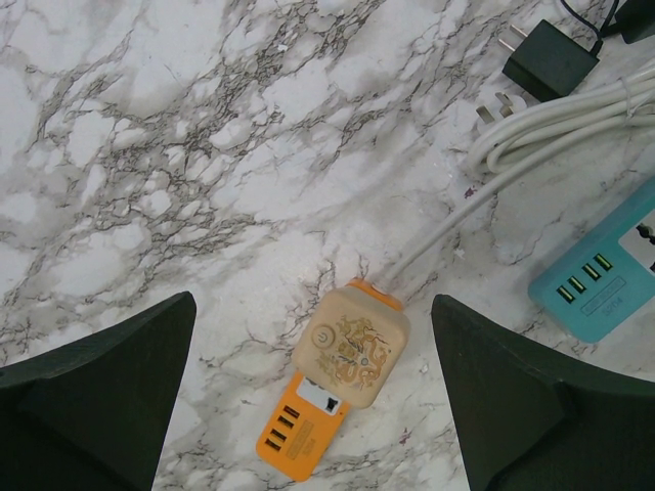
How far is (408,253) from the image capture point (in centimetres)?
31.2

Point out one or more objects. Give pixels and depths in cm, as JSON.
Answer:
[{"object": "beige cube adapter", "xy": [350, 348], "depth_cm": 23.6}]

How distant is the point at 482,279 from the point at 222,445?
0.868ft

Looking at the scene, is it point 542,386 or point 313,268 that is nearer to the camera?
point 542,386

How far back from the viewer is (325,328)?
0.237m

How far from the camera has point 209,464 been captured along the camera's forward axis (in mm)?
356

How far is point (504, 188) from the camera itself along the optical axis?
0.303 metres

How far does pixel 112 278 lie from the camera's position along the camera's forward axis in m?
0.373

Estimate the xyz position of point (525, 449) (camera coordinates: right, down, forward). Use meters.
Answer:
(0.038, 0.039, 0.078)

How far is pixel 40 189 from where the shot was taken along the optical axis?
15.24 inches

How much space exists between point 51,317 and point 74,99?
21.1 cm

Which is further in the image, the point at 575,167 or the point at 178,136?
the point at 178,136

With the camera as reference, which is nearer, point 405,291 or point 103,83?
point 405,291

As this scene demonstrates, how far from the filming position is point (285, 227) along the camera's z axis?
1.109ft

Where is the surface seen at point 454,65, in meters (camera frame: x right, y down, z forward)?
(0.096, -0.143, 0.308)

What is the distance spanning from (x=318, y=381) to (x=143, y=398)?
144 mm

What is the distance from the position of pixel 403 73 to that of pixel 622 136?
0.166 meters

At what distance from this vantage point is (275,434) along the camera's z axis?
31.1cm
